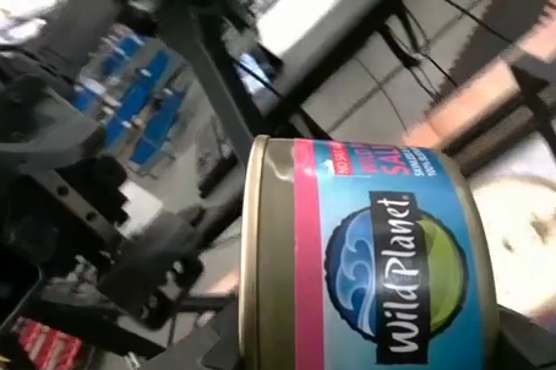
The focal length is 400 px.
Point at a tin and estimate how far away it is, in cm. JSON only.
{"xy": [369, 313], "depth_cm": 6.9}
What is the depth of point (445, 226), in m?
0.08
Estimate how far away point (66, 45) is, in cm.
32.8
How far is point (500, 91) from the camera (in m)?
0.50
